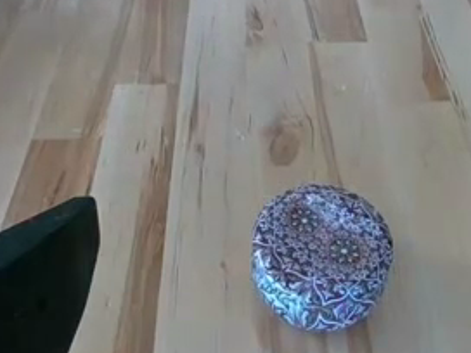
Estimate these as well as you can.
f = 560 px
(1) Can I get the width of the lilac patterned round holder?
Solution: 2.4 inches
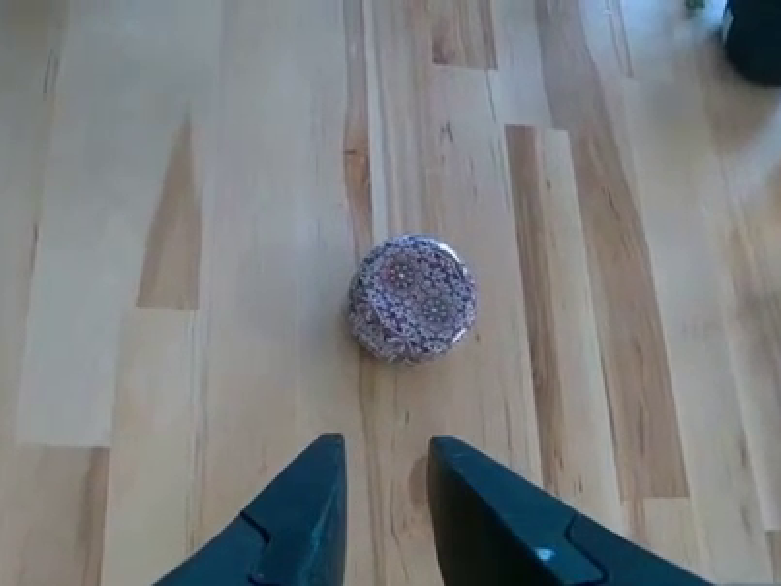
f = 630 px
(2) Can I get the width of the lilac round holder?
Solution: 2.5 inches
